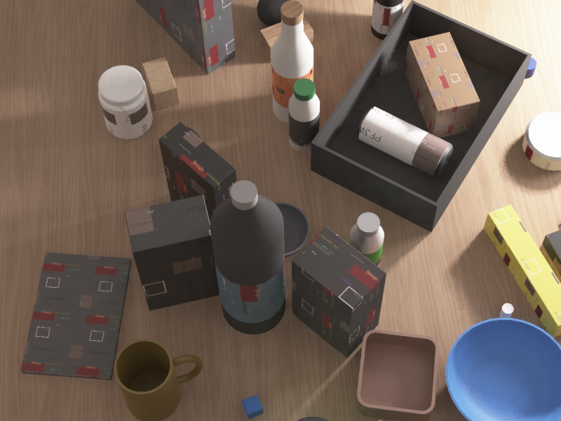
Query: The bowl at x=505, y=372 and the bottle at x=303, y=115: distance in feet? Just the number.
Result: 1.5
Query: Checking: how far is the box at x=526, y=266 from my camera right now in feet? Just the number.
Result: 4.9
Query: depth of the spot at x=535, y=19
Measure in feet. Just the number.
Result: 5.7
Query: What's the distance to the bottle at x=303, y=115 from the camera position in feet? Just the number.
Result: 5.1
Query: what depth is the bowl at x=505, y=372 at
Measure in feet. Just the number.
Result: 4.8
